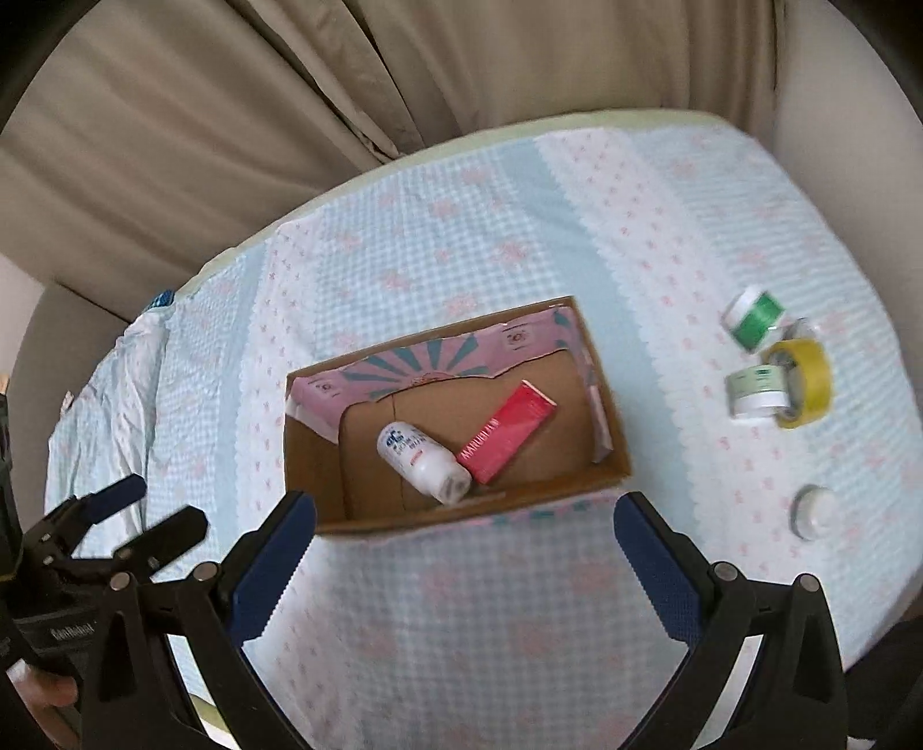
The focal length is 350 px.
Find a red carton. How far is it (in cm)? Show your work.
Position in the image: (506, 431)
Endpoints: (470, 473), (542, 393)
Apparent span = √((542 - 470)² + (473 - 393)²) = 108 px
Actual span ≈ 10.3 cm
Depth = focal length · actual span / apparent span = 350 · 10.3 / 108 = 33.4 cm
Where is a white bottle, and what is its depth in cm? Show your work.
Position in the image: (422, 455)
Endpoints: (407, 481), (440, 443)
Apparent span = √((440 - 407)² + (481 - 443)²) = 50 px
Actual span ≈ 4.8 cm
Depth = focal length · actual span / apparent span = 350 · 4.8 / 50 = 33.6 cm
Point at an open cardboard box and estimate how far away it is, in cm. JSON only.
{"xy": [461, 513], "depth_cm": 26.6}
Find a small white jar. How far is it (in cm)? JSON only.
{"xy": [756, 394], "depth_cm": 25.7}
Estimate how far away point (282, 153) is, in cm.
56.9
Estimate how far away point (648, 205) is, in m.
0.410
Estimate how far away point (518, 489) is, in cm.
32.2
